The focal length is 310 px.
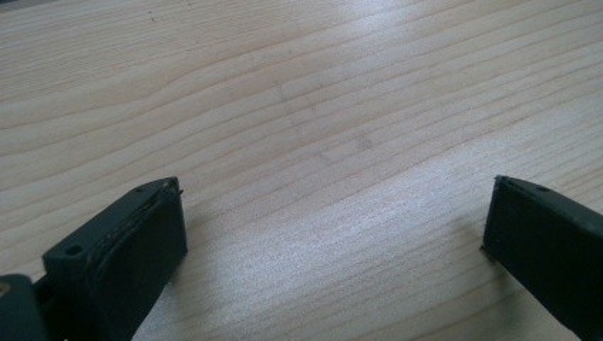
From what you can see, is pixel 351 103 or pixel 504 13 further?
pixel 504 13

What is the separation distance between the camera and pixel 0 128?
0.120 m

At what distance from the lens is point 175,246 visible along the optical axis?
0.081m

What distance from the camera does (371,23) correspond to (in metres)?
0.141

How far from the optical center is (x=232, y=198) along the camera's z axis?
106mm

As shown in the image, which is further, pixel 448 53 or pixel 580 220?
pixel 448 53

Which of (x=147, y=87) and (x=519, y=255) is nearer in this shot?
(x=519, y=255)

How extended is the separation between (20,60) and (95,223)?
12.5cm

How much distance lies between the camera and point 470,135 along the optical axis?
11.5 centimetres

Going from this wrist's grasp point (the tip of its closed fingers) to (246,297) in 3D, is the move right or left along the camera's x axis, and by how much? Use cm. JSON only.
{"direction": "left", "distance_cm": 2.6}

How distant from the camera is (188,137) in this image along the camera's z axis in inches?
4.60

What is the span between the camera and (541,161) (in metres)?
0.109

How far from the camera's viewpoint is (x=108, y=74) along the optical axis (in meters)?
0.131

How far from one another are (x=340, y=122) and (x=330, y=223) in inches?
1.57

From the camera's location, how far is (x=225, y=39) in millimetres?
139

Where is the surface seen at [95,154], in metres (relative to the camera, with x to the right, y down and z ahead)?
(-0.077, -0.006, 0.114)

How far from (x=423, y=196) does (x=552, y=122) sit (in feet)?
0.203

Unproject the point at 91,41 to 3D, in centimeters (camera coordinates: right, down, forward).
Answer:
(-9.6, -5.9, 13.9)

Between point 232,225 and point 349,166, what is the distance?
1.77 inches

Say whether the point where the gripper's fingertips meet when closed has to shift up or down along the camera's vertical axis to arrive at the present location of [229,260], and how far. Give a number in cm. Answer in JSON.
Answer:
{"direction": "down", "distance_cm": 2.1}

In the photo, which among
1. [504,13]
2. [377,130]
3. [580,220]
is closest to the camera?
[580,220]

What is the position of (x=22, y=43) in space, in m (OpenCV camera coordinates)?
(-0.127, -0.058, 0.140)

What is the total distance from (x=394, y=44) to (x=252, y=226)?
0.327 feet

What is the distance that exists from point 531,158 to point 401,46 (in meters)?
0.068

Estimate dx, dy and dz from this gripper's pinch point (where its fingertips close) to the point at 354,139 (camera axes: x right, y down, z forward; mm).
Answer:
(10, -19, 1)

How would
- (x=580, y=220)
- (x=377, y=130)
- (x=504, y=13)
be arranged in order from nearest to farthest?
(x=580, y=220)
(x=377, y=130)
(x=504, y=13)

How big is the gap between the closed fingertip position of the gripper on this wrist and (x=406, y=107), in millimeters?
46
